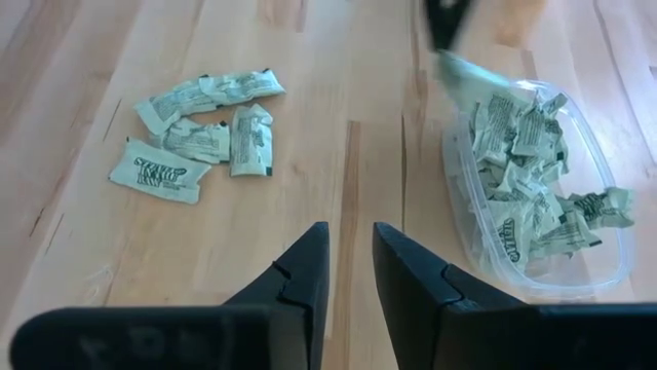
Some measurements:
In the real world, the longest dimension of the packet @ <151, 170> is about 5 cm.
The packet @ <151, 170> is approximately 3 cm in width.
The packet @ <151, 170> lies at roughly 21 cm from the camera.
